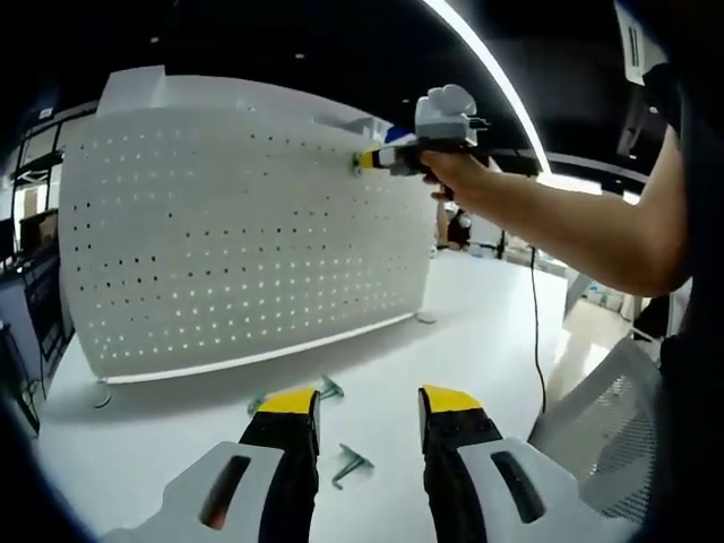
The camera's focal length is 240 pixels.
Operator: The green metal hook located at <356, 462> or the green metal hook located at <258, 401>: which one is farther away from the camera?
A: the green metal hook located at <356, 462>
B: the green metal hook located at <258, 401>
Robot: B
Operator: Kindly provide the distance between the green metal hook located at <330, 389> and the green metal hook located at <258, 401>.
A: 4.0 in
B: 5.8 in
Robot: A
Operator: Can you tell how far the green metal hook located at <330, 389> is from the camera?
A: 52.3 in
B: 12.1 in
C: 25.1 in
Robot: B
